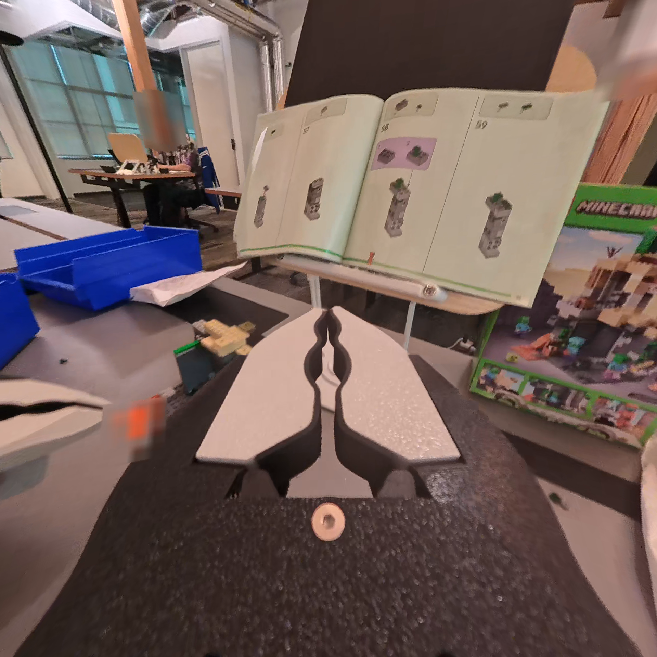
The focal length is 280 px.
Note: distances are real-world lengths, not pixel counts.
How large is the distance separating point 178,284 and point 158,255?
11.3cm

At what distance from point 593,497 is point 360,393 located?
356 millimetres

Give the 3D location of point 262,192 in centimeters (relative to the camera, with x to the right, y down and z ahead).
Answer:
(-8.5, -17.6, 35.8)

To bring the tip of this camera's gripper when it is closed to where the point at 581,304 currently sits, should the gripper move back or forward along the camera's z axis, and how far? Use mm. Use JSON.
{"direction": "forward", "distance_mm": 156}

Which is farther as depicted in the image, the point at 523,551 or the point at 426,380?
the point at 426,380

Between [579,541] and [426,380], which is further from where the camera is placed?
[579,541]

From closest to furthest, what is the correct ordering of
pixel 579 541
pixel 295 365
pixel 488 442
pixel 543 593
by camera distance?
pixel 543 593 < pixel 488 442 < pixel 295 365 < pixel 579 541

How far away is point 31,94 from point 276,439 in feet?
27.73

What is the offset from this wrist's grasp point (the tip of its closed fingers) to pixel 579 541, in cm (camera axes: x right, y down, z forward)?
(22.2, 19.8, 10.0)

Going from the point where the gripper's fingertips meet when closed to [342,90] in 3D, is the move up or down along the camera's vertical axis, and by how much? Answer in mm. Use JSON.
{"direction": "up", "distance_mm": 264}

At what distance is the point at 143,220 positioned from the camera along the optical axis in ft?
15.11

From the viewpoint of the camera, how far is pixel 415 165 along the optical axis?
27.4cm

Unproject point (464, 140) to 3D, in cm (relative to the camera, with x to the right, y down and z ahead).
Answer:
(12.7, -17.5, 25.6)

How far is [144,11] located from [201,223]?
2.69 metres

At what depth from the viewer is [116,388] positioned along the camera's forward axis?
38.2cm

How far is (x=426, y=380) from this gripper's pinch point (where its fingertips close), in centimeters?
7.1

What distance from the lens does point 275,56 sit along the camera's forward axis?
418.0cm

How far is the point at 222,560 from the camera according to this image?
0.147 feet

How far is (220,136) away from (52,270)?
5463 mm

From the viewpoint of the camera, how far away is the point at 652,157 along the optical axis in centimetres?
318.6

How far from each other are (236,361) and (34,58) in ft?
27.72

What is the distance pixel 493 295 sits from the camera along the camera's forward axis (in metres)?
0.26

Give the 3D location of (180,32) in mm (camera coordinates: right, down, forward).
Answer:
(-2269, -4534, 4225)

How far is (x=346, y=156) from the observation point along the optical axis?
29.7 cm

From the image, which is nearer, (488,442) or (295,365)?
(488,442)

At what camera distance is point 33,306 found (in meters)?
0.57

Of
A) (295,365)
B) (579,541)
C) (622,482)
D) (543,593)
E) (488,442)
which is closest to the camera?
(543,593)
